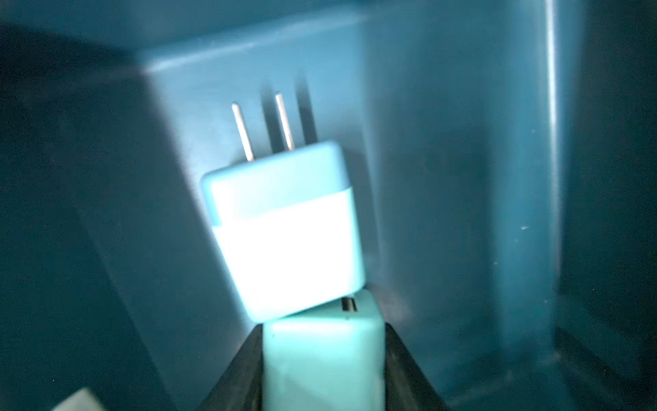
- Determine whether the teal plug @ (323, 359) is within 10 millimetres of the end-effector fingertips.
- No.
